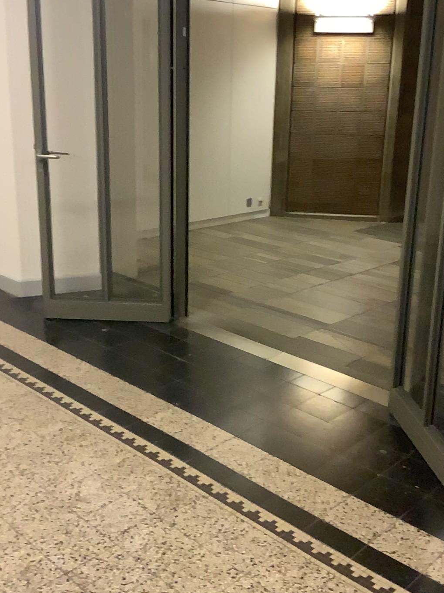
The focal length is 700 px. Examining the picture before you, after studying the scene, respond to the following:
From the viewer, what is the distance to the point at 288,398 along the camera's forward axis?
344cm

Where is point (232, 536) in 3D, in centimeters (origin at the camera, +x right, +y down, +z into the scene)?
(4, 81, 242)

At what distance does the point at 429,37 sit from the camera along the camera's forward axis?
283 cm

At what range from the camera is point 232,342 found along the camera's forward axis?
4089mm

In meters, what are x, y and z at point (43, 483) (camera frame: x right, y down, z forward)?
(-0.68, 0.71, 2.69)

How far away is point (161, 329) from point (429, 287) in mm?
1778

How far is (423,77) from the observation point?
9.44 ft

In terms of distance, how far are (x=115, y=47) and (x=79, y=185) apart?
1.00m

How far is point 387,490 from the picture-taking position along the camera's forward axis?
270cm

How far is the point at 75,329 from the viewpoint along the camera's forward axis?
4.24 metres

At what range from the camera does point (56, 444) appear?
2971 millimetres

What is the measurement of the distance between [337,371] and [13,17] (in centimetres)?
301

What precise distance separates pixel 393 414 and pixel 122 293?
2.23 m

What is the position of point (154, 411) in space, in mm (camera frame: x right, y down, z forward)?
(-313, 531, 3271)

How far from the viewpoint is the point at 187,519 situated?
251 cm

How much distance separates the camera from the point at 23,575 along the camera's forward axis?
2.21m
